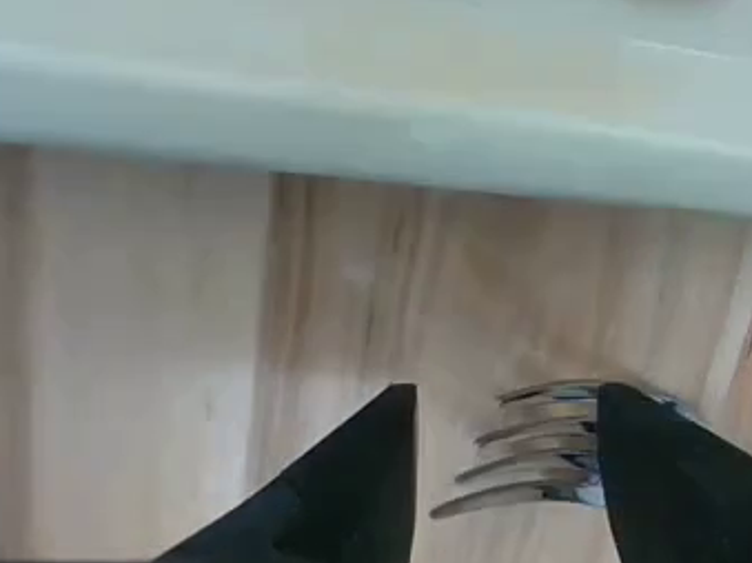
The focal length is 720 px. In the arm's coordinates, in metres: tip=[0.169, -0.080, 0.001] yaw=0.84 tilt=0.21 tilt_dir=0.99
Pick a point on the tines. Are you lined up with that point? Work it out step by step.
Tines: at (531, 457)
Spot straight below the gripper: (491, 377)
Gap right in the picture ≈ 0.009 m
Gap up in the picture ≈ -0.017 m
Picture right, in the arm's axes = (cos(yaw), sin(yaw)) = (cos(0.84), sin(0.84)) = (0.667, 0.745)
Picture up, in the arm's axes = (-sin(yaw), cos(yaw)) = (-0.745, 0.667)
Move = gap right · picture right + gap up · picture up = 0.009 · (0.667, 0.745) + (-0.017) · (-0.745, 0.667) = (0.019, -0.005) m
New position = tip + move = (0.169, -0.080) + (0.019, -0.005) = (0.188, -0.085) m
Distance to move = √(0.019² + (-0.005)²) = 0.01965 m
Lined up (within 0.02 m)? 0.01965 < 0.02, so yes
